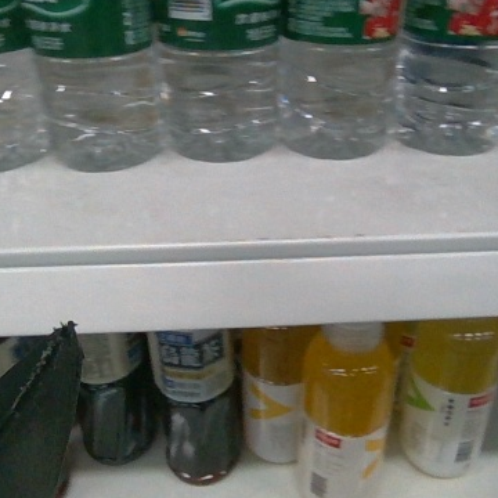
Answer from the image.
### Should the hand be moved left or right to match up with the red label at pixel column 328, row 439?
Right

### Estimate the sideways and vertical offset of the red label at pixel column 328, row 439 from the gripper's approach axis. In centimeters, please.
4.2 centimeters right, then 25.8 centimeters down

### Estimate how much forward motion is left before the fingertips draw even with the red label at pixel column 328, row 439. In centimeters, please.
18.5 centimeters

